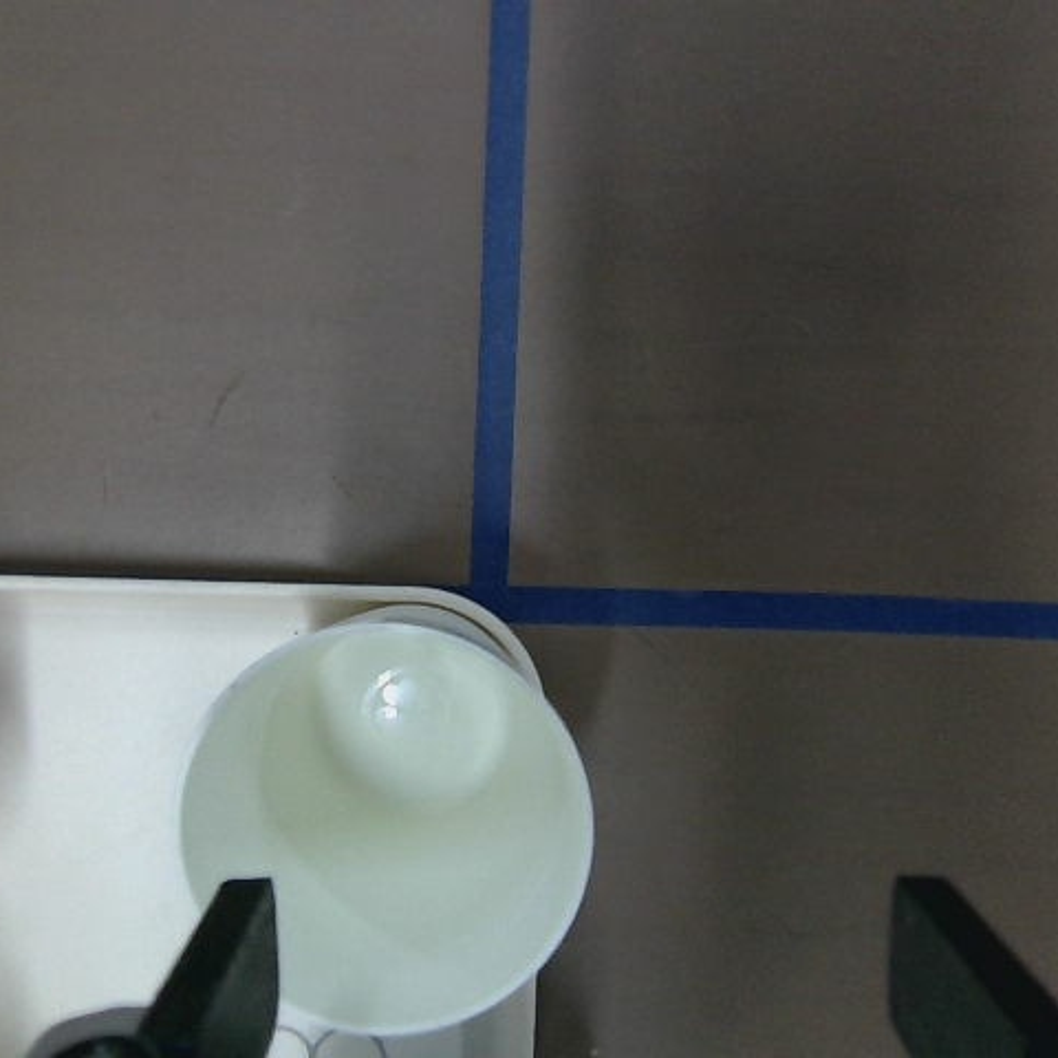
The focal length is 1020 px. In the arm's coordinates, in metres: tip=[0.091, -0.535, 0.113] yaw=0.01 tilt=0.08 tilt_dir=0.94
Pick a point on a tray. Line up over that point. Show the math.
Tray: pixel (65, 688)
Where the gripper would land: (572, 822)
Error right in the image ≈ -0.124 m
Error up in the image ≈ 0.014 m
Image right, in the arm's axes = (cos(yaw), sin(yaw)) = (cos(0.01), sin(0.01)) = (1.000, 0.010)
Image up, in the arm's axes = (-sin(yaw), cos(yaw)) = (-0.010, 1.000)
Move = error right × image right + error up × image up = -0.124 × (1.000, 0.010) + 0.014 × (-0.010, 1.000) = (-0.124, 0.013) m
Goal = tip + move = (0.091, -0.535) + (-0.124, 0.013) = (-0.033, -0.522) m
Length of the move = √((-0.124)² + 0.013²) = 0.125 m
Lined up to begin with (within 0.02 m)? 0.125 ≥ 0.02, so no
